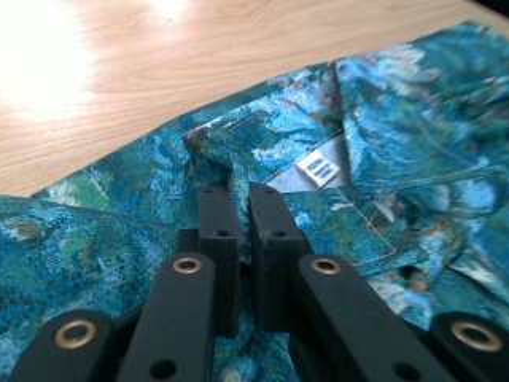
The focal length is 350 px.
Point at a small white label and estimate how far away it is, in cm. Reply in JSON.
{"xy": [320, 171], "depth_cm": 16.1}
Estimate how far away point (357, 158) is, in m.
0.164
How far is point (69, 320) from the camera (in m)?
0.062
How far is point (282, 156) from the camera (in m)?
0.163
